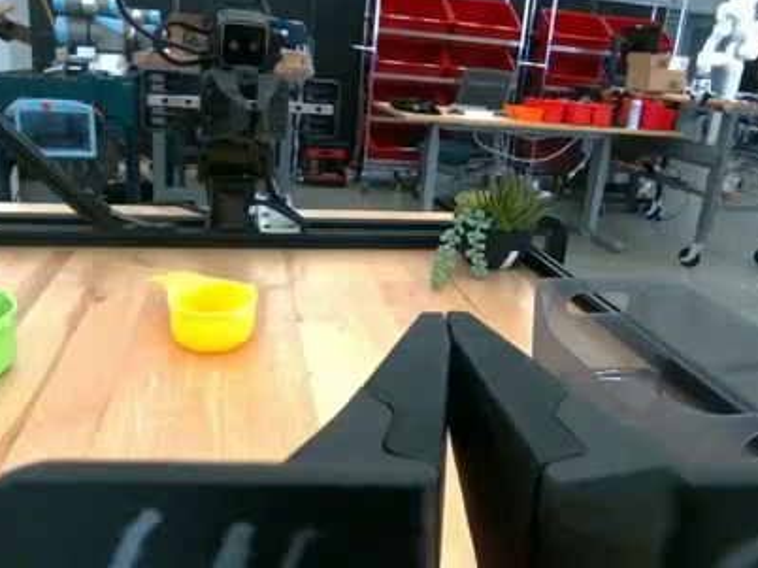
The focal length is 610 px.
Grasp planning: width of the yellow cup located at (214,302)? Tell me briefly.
Best guess: 0.066m.
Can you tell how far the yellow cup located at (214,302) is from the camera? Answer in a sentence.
That's 0.508m.
